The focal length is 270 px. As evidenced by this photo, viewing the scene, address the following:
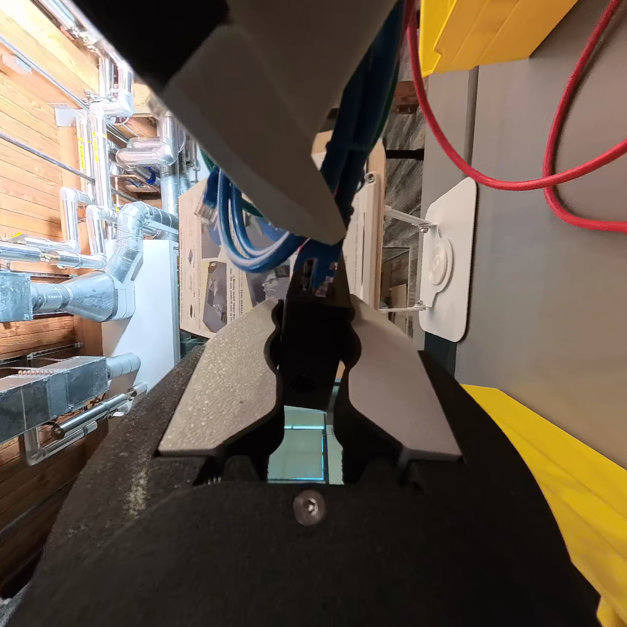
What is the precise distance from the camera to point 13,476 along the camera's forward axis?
2219mm

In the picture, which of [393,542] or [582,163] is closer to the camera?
[393,542]

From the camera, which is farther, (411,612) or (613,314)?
(613,314)

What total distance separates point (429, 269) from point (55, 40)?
3276mm

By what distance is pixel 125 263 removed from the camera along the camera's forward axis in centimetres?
253.3

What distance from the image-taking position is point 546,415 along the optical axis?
0.24 metres

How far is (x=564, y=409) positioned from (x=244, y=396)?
272 mm

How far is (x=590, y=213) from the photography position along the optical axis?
0.20 meters

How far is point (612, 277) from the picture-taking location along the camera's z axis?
0.615 ft

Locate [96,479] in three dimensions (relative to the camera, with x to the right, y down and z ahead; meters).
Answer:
(-0.045, 0.035, 0.056)

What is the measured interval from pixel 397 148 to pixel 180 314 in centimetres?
357.9

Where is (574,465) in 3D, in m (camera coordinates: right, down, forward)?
(0.162, 0.095, 0.168)

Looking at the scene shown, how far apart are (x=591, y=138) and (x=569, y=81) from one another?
0.05 metres

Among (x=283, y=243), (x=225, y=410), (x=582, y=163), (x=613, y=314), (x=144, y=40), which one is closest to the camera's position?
(x=144, y=40)

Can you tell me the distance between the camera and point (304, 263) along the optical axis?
0.324ft

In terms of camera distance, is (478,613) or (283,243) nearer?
(478,613)

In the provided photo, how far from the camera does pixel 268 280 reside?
422 millimetres

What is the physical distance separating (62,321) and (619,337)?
3.69m

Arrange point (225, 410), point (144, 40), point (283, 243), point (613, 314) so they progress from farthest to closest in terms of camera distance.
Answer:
point (613, 314)
point (283, 243)
point (225, 410)
point (144, 40)

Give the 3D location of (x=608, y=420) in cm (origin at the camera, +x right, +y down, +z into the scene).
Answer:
(20.4, 7.4, 18.7)

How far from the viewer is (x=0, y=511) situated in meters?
2.13

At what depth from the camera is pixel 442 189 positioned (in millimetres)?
454

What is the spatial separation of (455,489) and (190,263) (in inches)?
22.59
